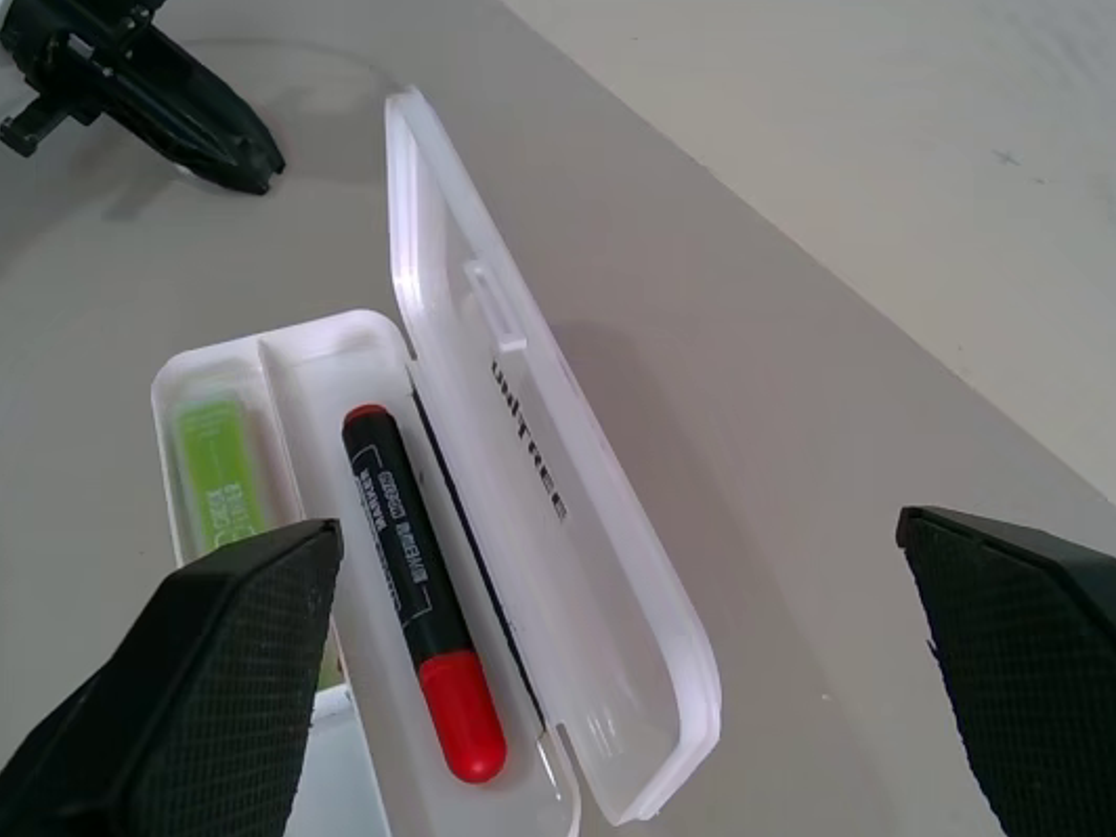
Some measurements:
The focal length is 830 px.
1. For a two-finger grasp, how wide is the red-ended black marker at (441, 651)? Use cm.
Around 1.7 centimeters.
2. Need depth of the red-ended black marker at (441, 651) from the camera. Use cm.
Around 22.8 centimeters.
